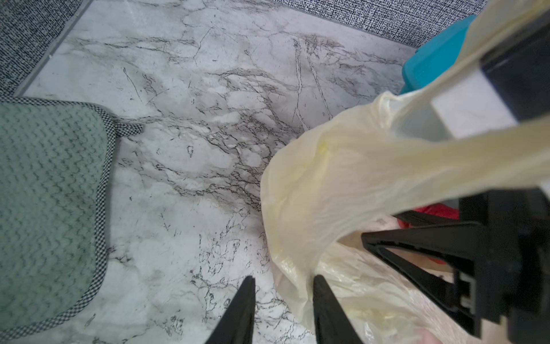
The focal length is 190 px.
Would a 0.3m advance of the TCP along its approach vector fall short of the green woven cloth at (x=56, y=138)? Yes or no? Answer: no
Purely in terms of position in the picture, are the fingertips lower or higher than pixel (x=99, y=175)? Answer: In the picture, the fingertips appear lower than pixel (x=99, y=175).
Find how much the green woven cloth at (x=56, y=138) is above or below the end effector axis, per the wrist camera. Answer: Estimate: 0.029m up.
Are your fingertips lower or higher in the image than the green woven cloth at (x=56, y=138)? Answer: The fingertips are lower in the image.
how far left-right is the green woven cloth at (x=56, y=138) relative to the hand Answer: Estimate: 0.240m to the left.
